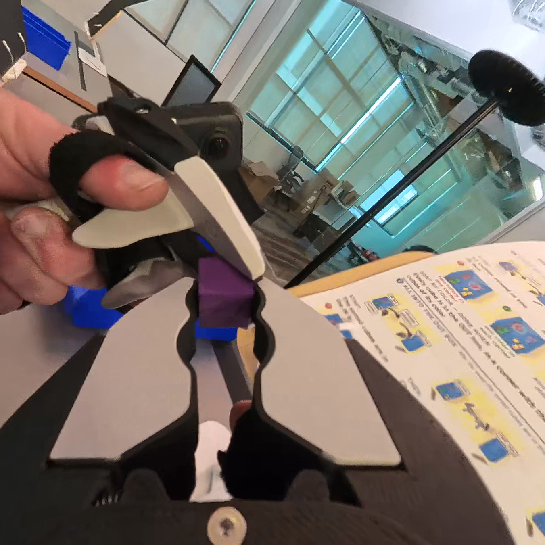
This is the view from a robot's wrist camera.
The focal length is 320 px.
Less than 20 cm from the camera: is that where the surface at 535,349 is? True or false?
False.
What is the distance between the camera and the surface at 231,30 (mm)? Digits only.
4773
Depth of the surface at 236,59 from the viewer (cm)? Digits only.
497.3
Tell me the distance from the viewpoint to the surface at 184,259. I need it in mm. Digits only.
161
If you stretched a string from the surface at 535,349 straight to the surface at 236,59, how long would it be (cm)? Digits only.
566.2
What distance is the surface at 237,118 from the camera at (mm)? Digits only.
229
